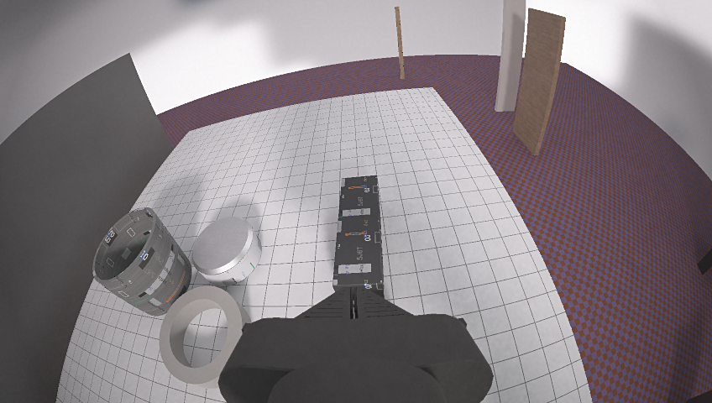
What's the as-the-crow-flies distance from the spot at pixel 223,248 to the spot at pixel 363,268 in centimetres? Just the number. 16.0
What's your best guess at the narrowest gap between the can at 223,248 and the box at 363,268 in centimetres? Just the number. 10.0
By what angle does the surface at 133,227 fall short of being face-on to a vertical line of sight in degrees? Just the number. 87
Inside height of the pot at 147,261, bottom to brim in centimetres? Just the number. 7.9
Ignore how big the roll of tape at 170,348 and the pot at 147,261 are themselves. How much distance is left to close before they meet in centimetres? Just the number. 1.7
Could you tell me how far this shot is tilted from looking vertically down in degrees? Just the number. 46
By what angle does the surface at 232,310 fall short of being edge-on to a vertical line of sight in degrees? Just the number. 90
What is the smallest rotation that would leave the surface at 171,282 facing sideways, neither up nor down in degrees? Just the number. 5
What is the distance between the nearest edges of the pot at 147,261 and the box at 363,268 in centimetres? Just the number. 19.2
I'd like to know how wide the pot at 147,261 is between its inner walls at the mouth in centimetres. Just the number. 10.5
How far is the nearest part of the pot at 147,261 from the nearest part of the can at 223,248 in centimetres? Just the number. 1.8
